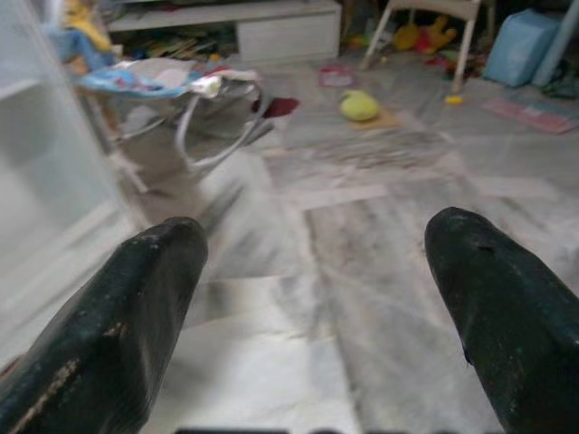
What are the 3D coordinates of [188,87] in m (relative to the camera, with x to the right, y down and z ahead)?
(-0.333, -0.418, 1.206)

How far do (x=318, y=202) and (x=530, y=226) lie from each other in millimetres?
662

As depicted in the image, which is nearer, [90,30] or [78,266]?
[78,266]

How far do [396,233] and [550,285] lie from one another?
1097 millimetres

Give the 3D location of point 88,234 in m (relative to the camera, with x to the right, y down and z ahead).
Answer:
(-0.349, 0.033, 0.637)

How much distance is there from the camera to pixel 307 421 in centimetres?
76.2

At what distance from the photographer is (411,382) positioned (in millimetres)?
812

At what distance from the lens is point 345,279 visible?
1.007m

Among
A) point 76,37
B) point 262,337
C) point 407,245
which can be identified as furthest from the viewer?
point 76,37

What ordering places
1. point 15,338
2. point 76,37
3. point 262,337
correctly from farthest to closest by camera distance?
point 76,37 > point 262,337 > point 15,338

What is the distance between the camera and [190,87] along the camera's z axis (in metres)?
1.209

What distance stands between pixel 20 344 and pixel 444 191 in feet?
3.968

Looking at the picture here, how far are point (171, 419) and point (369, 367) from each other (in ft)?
1.450

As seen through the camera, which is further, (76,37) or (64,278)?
(76,37)

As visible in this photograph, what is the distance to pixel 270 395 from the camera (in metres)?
0.802

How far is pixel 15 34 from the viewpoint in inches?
18.92

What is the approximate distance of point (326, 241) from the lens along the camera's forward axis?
3.647 ft

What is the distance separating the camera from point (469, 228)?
8.8cm

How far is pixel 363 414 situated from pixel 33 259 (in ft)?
2.274

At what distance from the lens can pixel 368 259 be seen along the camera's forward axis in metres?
1.055

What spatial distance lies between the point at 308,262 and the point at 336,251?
0.091 m

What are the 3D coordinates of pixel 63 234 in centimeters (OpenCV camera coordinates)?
(-39.6, 3.4, 64.5)
